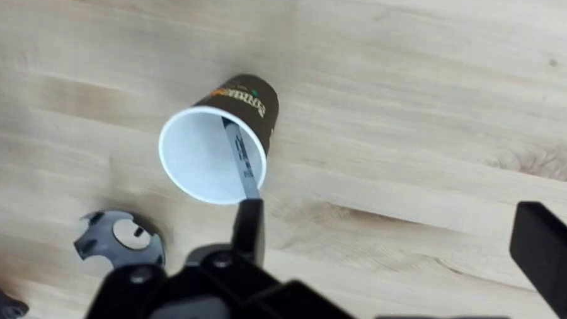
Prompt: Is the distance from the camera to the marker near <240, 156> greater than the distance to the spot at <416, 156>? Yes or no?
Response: No

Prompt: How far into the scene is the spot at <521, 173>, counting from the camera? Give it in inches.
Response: 17.0 in

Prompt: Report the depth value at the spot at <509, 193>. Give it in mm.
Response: 445 mm

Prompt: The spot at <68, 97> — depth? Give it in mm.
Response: 504 mm

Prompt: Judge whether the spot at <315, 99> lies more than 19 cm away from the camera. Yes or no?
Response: Yes

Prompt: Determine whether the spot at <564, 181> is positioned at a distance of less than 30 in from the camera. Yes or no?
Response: Yes

